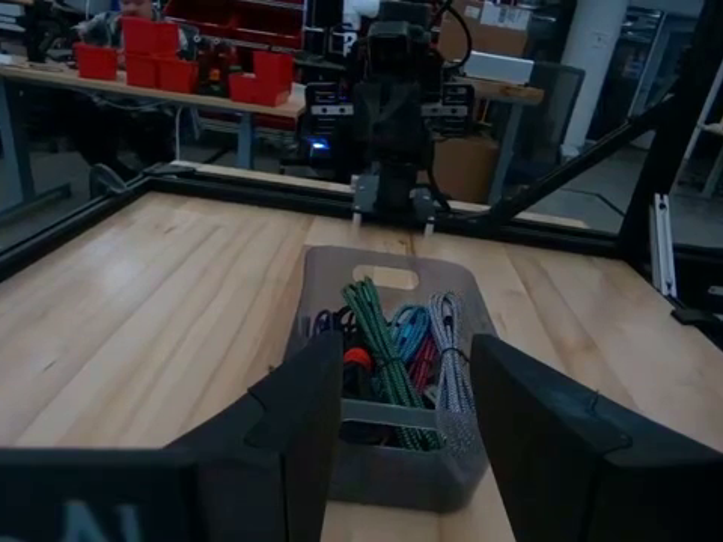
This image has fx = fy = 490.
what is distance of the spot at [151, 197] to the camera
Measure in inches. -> approx. 27.6 in
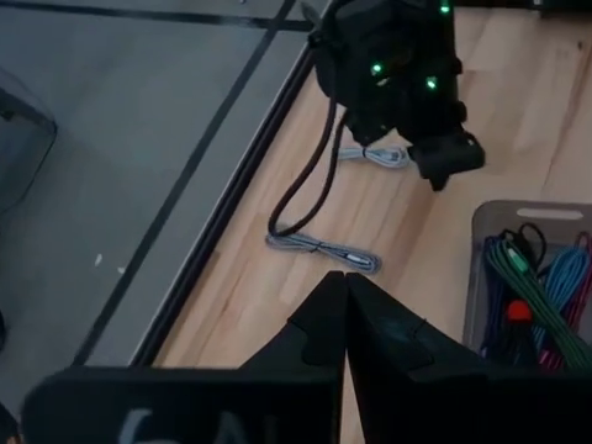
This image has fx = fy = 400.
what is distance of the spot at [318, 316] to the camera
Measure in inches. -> approx. 3.0 in
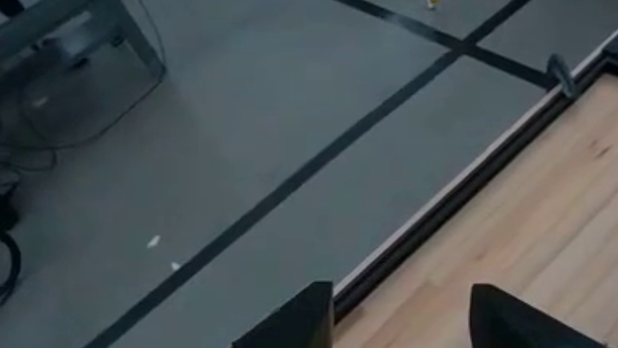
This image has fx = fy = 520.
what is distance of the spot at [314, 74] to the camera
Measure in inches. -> approx. 93.5 in
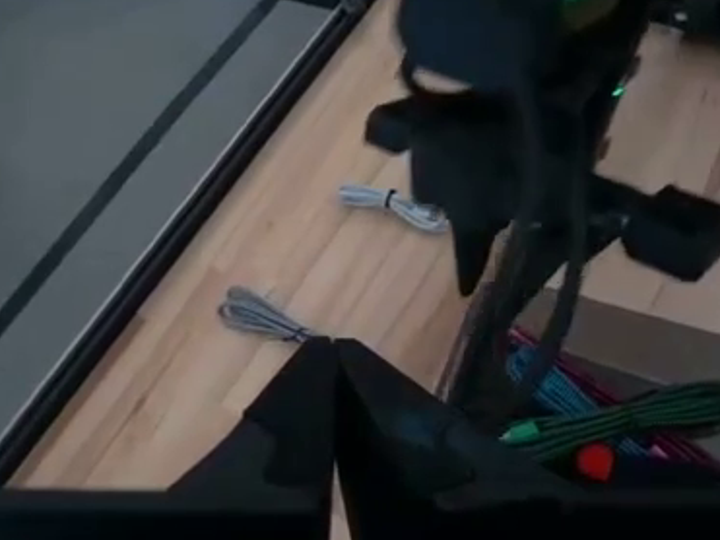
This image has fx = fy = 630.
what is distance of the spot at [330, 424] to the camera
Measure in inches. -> approx. 3.0 in
